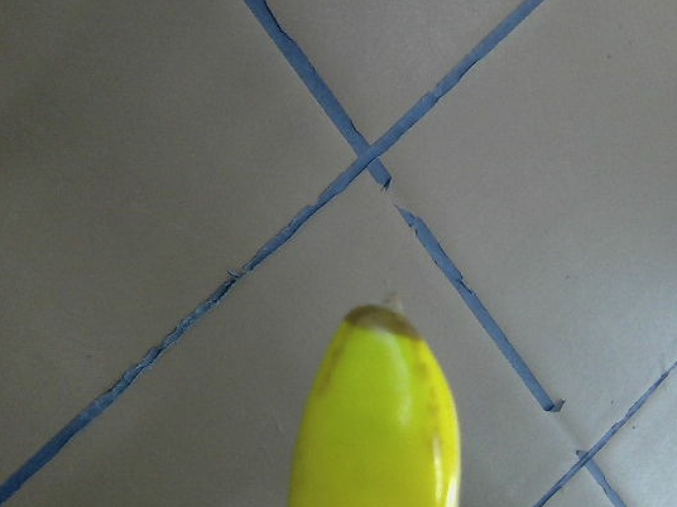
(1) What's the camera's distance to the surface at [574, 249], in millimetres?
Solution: 471 mm
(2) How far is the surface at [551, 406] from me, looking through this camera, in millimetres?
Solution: 525 mm
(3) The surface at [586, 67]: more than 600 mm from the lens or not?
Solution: no
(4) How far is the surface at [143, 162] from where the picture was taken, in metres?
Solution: 0.313 m
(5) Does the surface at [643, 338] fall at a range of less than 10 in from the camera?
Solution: no
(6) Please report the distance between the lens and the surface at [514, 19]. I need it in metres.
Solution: 0.380 m
